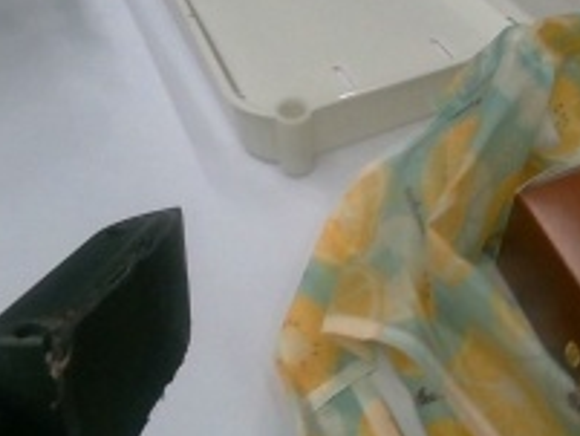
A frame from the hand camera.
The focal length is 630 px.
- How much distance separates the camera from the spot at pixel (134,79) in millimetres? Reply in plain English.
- I'd estimate 354 mm.
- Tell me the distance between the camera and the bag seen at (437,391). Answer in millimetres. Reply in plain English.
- The depth is 208 mm.
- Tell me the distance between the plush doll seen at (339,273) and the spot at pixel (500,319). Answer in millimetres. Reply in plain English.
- There isn't a plush doll in this view.
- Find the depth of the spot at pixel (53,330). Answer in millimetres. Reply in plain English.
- I'd say 67 mm.
